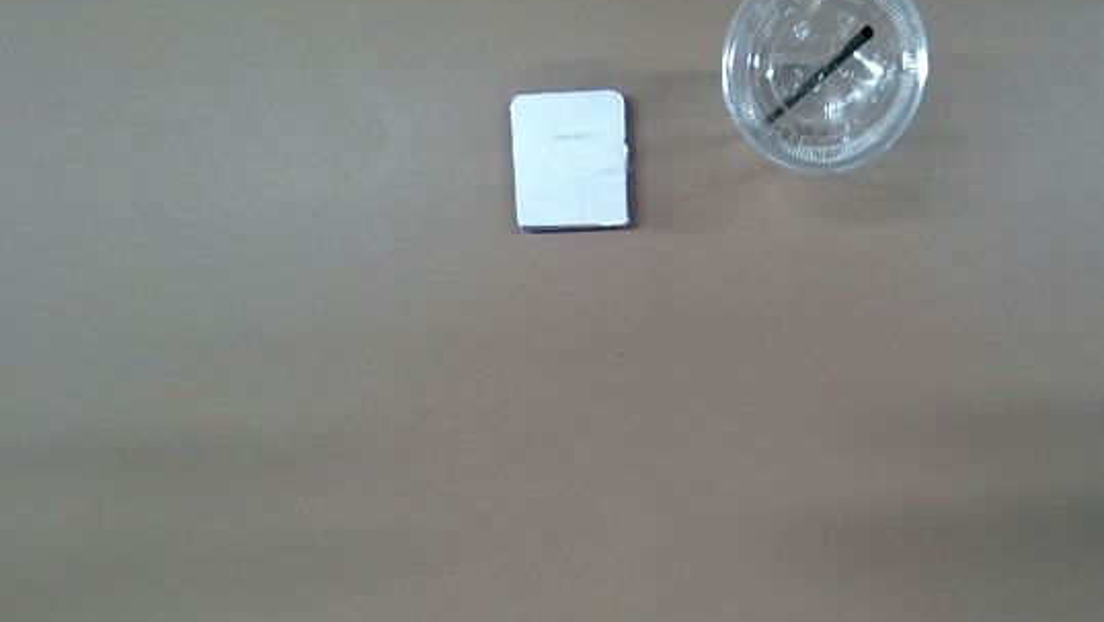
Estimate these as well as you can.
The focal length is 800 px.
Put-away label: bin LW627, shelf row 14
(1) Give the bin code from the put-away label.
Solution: LW627
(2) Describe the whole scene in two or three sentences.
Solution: A plain brownish surface is seen from above, mostly empty. A small white rounded rectangular object with a dark edge lies near the top centre, and a clear plastic cup or lid with a dark stick-like piece is at the top right, partly cut off by the frame.
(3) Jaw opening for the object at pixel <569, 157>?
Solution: Just about 7.7 centimetres.
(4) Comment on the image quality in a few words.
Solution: Slightly blurry and grainy, with dull lighting
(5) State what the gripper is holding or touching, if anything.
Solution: Nothing visible; no gripper is in view
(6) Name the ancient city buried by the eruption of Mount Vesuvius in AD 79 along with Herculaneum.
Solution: Pompeii
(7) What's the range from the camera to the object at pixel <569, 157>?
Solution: It's 52.0 centimetres away.
